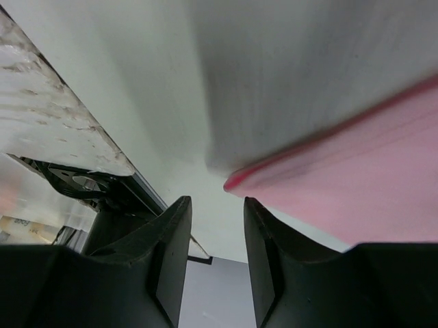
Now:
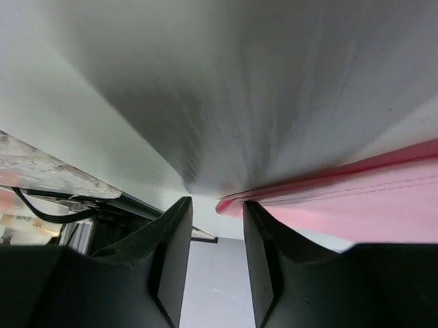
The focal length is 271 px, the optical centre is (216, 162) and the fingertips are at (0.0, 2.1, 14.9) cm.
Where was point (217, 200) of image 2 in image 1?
[225, 178]
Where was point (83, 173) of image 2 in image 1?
[110, 140]
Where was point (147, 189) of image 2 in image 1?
[160, 165]
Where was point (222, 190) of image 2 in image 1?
[231, 164]
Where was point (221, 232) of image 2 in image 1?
[216, 250]
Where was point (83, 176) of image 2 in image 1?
[109, 142]
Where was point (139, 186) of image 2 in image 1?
[153, 161]
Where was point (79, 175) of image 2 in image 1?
[106, 140]
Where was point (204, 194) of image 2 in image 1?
[215, 169]
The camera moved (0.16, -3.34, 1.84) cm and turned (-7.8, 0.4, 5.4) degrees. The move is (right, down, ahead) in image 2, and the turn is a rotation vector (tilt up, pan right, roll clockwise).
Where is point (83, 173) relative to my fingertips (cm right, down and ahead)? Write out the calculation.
In image 1: (110, 140)
Lens distortion: small
Corrected for the turn = (110, 140) rotated by (7.8, -0.4, -5.4) degrees = (102, 113)
Shift in y = 113 − 173 = -60 px
Pixels from centre = 113 − 162 = -49 px
Depth = (focal length × move down − pixels from centre × move ahead) / shift = (271 × (-3.34) − (-49) × 1.84) / (-60) = (-905.14 − (-90.16)) / (-60) = -814.98 / (-60) = 13.6 cm
Right of the camera = (x − centre x) × depth / focal length = (83 − 216) × 13.6 / 271 = -6.7 cm
Down from the camera = (y − centre y) × depth / focal length = (173 − 162) × 13.6 / 271 = 0.6 cm
Offset = (right, down, depth) − fingertips = (-6.7, 0.6, 13.6) − (0.0, 2.1, 14.9) = (-6.7, -1.5, -1.3) cm
Between the fingers? no
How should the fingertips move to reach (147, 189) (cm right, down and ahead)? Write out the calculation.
In image 1: (160, 165)
Lens distortion: small
Corrected for the turn = (160, 165) rotated by (7.8, -0.4, -5.4) degrees = (156, 133)
Shift in y = 133 − 189 = -56 px
Pixels from centre = 133 − 162 = -29 px
Depth = (focal length × move down − pixels from centre × move ahead) / shift = (271 × (-3.34) − (-29) × 1.84) / (-56) = (-905.14 − (-53.36)) / (-56) = -851.78 / (-56) = 15.2 cm
Right of the camera = (x − centre x) × depth / focal length = (147 − 216) × 15.2 / 271 = -3.9 cm
Down from the camera = (y − centre y) × depth / focal length = (189 − 162) × 15.2 / 271 = 1.5 cm
Offset = (right, down, depth) − fingertips = (-3.9, 1.5, 15.2) − (0.0, 2.1, 14.9) = (-3.9, -0.6, 0.3) cm
Between the fingers? maybe
